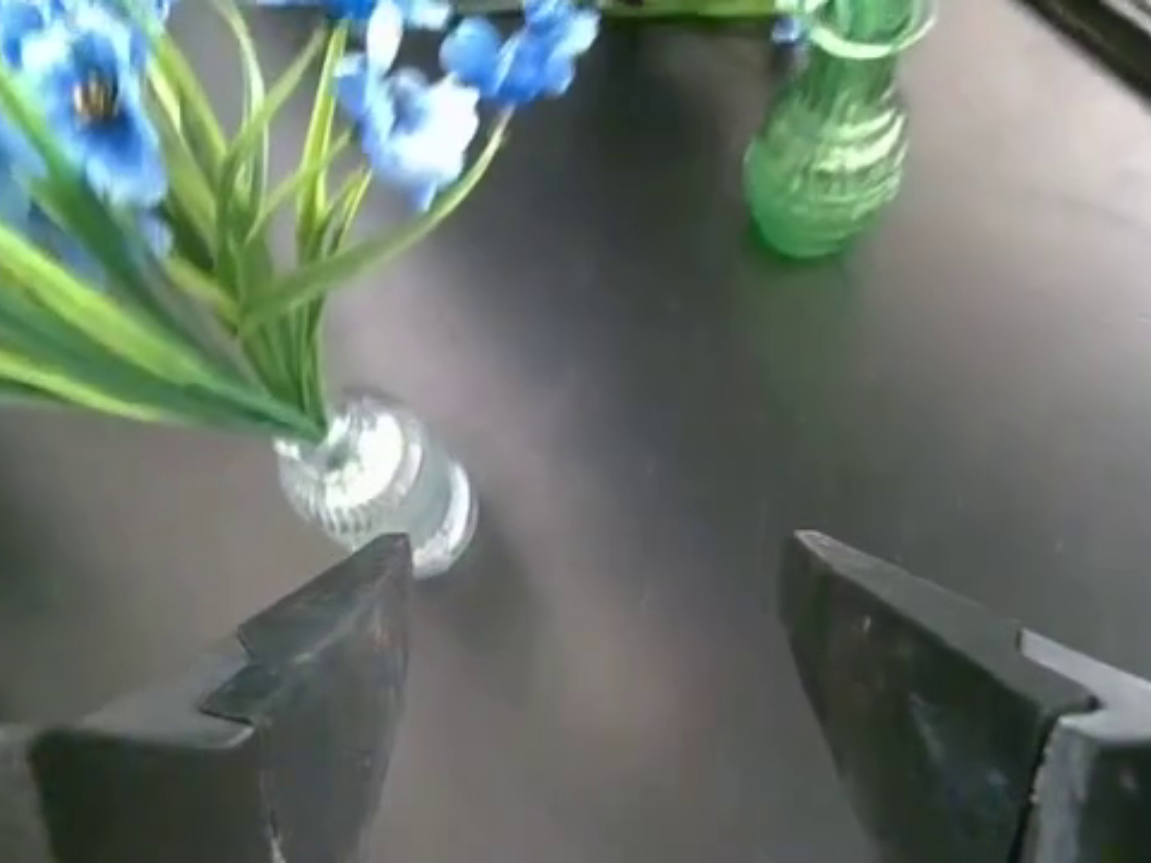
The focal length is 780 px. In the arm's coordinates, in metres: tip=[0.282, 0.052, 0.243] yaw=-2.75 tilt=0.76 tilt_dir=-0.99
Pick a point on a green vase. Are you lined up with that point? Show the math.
Green vase: at (830, 140)
Going straight down, the gripper lands at: (667, 689)
Gap right in the picture ≈ 0.086 m
Gap up in the picture ≈ 0.218 m
Picture right, in the arm's axes = (cos(yaw), sin(yaw)) = (cos(-2.75), sin(-2.75)) = (-0.924, -0.382)
Picture up, in the arm's axes = (-sin(yaw), cos(yaw)) = (0.382, -0.924)
Move = gap right × picture right + gap up × picture up = 0.086 × (-0.924, -0.382) + 0.218 × (0.382, -0.924) = (0.004, -0.234) m
Goal = tip + move = (0.282, 0.052) + (0.004, -0.234) = (0.286, -0.182) m
Length of the move = √(0.004² + (-0.234)²) = 0.234 m
Lined up (within 0.02 m)? 0.234 ≥ 0.02, so no
